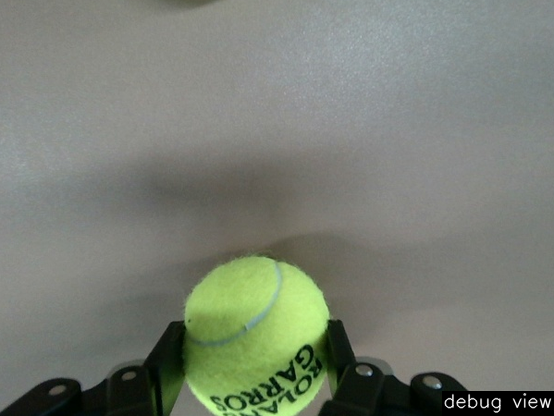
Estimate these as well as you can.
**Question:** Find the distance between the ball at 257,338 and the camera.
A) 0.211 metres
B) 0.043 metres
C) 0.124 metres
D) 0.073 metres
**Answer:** C) 0.124 metres

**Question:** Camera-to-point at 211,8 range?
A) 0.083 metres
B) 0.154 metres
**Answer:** B) 0.154 metres

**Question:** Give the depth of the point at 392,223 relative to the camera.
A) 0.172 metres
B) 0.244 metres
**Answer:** A) 0.172 metres

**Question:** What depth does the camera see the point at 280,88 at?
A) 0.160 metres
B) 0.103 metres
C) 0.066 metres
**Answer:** A) 0.160 metres

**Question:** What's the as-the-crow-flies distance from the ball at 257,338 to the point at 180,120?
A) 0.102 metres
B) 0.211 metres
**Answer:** A) 0.102 metres

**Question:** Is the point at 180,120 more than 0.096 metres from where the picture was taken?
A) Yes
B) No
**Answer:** A) Yes

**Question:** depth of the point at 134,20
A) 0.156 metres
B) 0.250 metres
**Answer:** A) 0.156 metres

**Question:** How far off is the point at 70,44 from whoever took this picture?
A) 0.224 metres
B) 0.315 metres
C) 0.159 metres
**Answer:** C) 0.159 metres

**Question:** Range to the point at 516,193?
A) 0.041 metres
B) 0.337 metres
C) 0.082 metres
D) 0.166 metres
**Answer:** D) 0.166 metres

